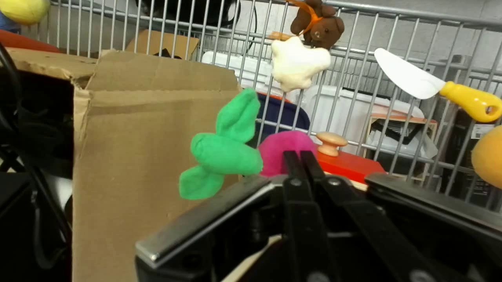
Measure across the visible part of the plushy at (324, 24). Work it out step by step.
Physical size ≈ 5.7 cm
Opposite edges: (291, 24), (344, 24)
Size in pixels = 344 - 291 = 53 px
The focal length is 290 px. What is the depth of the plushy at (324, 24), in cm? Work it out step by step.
Distance from the camera = focal length × physical size / size in pixels = 290 × 5.7 / 53 = 31.2 cm
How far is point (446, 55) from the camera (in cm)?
90.7
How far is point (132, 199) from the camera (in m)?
0.23
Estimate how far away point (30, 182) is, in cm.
18.9
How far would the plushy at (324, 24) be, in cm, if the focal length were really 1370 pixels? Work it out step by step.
Distance from the camera = focal length × physical size / size in pixels = 1370 × 5.7 / 53 = 147.3 cm
